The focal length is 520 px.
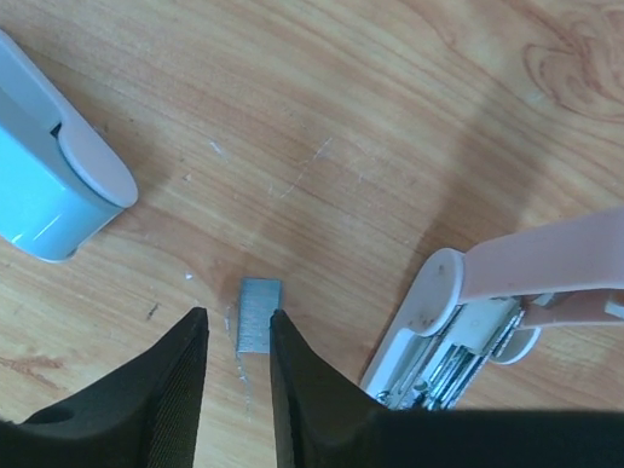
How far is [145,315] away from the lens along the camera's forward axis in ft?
0.526

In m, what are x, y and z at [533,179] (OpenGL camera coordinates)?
(0.063, 0.015, -0.156)

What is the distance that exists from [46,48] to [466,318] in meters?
0.135

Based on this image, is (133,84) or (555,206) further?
(555,206)

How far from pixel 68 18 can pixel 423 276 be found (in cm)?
12.1

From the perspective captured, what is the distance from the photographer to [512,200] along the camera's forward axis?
0.517 feet

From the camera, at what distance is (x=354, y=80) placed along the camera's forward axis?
0.143 m

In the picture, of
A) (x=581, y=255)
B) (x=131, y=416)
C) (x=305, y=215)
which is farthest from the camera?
(x=305, y=215)

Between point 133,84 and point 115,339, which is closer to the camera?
point 133,84

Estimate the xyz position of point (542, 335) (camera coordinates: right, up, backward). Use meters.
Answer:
(0.073, -0.033, -0.173)

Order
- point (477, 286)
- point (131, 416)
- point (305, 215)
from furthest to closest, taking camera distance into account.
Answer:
point (305, 215), point (477, 286), point (131, 416)

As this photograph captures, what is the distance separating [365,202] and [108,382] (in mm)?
91

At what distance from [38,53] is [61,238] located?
53mm

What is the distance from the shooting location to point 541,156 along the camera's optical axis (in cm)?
15.4

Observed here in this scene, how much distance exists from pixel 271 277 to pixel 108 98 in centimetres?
7.0

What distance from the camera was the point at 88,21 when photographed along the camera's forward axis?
0.435 feet

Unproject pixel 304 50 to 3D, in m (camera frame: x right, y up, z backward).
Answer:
(-0.002, 0.049, -0.140)

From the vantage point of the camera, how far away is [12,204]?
0.112 metres

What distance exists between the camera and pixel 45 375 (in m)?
0.165

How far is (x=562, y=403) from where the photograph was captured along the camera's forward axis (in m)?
0.182

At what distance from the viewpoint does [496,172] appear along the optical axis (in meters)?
0.155

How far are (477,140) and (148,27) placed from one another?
9.5 centimetres

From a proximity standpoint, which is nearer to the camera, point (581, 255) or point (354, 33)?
point (581, 255)
